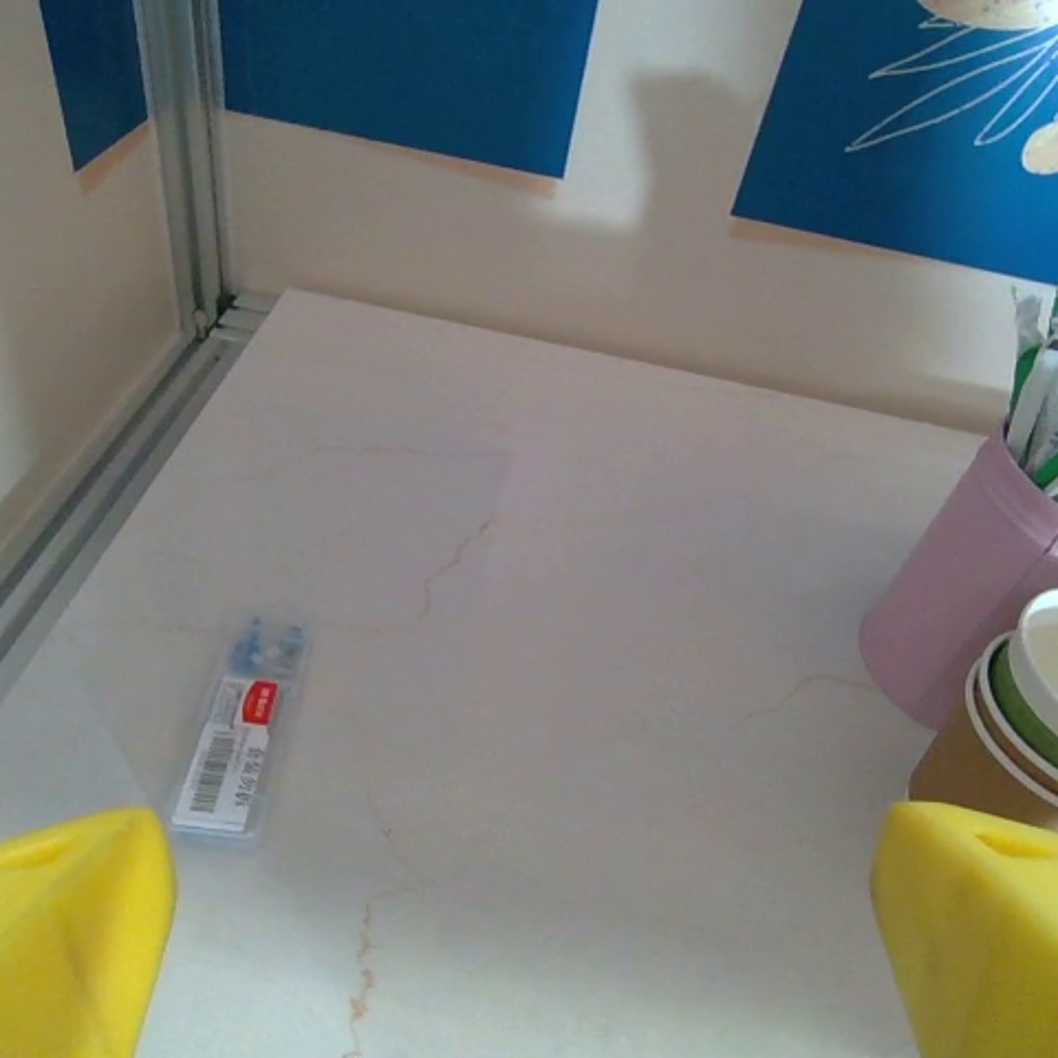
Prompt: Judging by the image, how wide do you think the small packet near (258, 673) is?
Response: 3 cm.

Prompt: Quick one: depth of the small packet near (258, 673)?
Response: 42 cm.

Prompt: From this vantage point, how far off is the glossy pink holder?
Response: 41 cm.

